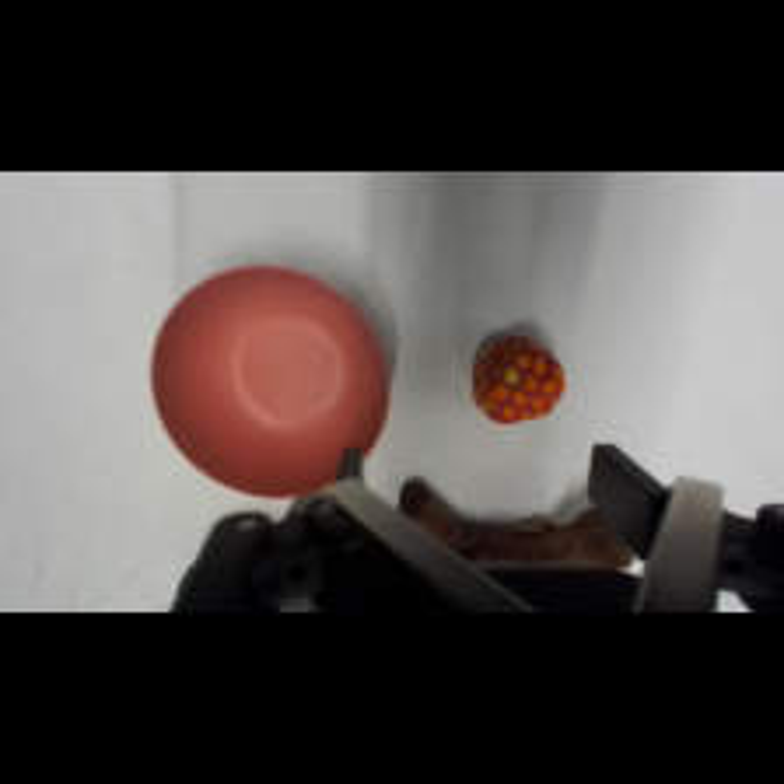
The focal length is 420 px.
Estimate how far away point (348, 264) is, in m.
0.336
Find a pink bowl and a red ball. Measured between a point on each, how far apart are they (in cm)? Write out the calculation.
Pink bowl: at (267, 379), depth ≈ 36.0 cm
Red ball: at (519, 379), depth ≈ 29.9 cm
Gap across the image ≈ 19.6 cm
Depth gap = 36.0 - 29.9 = 6.1 cm
Distance = √(gap across the image² + depth gap²) = √(19.6² + 6.1²) = 20.5 cm
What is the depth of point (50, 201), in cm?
33.1
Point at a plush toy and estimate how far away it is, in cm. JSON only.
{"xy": [509, 533], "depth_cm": 38.8}
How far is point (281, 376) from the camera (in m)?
0.359
